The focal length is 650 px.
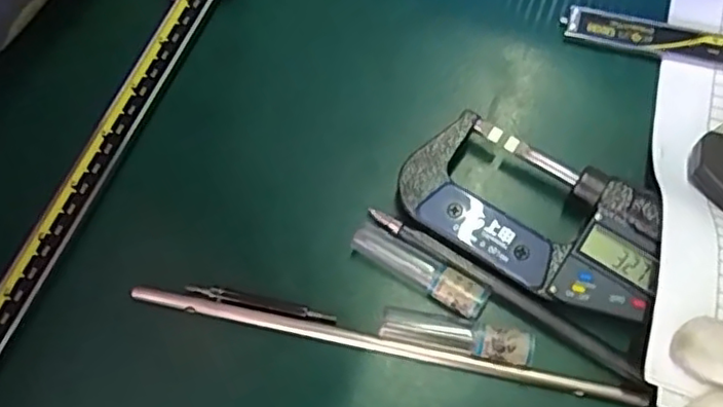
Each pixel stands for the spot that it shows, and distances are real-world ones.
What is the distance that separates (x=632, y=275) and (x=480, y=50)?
170mm

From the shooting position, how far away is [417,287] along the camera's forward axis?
26.4cm

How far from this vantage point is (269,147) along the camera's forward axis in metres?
0.415

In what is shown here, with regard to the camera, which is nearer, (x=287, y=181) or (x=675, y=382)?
(x=675, y=382)

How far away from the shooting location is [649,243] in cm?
24.5

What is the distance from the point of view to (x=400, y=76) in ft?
1.294

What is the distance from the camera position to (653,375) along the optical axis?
0.705 ft

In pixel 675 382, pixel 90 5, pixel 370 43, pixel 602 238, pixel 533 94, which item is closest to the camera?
pixel 675 382

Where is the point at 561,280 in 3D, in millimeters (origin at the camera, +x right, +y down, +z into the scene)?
(75, 29, 246)

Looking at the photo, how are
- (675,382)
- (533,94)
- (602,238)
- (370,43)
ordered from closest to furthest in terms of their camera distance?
(675,382) < (602,238) < (533,94) < (370,43)

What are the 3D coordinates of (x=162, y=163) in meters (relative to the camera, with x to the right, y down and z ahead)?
(-0.123, -0.024, 0.404)

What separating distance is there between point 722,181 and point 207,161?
286 millimetres

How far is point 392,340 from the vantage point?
254mm

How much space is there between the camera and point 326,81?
16.03 inches

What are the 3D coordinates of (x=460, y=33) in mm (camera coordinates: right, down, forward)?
(56, -97, 371)

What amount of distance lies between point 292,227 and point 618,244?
220mm

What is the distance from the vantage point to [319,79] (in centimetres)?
40.7

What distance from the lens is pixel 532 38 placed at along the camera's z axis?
347 mm

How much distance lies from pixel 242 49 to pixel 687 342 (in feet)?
0.980

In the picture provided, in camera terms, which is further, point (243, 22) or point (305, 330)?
point (243, 22)

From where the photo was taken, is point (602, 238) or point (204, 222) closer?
point (602, 238)

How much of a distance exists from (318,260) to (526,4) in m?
0.194
